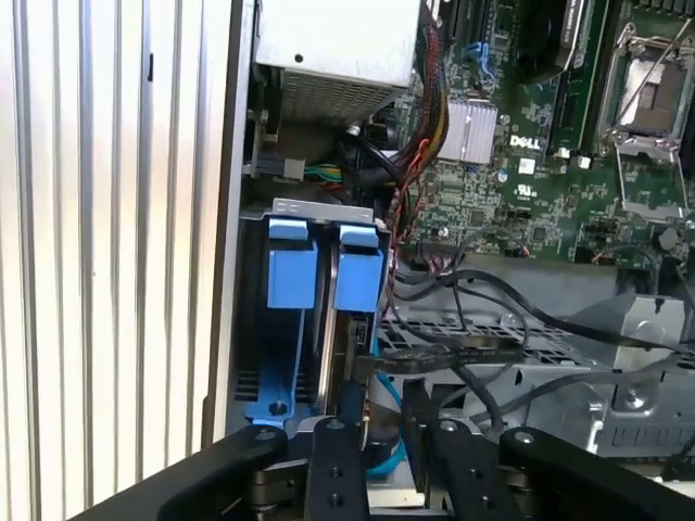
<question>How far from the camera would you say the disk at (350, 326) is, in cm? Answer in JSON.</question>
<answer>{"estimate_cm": 20.3}</answer>
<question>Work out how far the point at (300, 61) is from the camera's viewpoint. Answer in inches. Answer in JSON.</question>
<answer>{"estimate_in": 6.5}</answer>
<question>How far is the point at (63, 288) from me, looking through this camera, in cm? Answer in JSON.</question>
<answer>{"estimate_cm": 31.7}</answer>
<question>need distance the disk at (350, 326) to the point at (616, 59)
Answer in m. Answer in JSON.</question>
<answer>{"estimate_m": 0.319}</answer>
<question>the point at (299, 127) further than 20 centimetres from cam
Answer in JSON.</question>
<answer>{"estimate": true}</answer>
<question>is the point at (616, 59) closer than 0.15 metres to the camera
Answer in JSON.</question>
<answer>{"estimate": false}</answer>
